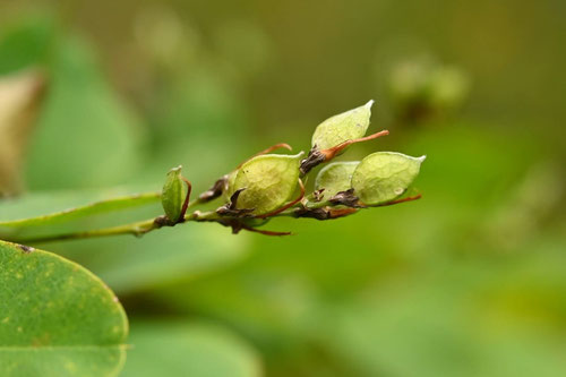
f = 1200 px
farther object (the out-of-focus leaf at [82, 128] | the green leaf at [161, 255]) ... The out-of-focus leaf.
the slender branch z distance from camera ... 10.7 centimeters.
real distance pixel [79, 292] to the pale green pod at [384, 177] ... 2.7 centimeters.
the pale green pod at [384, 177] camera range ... 10.0 centimeters.
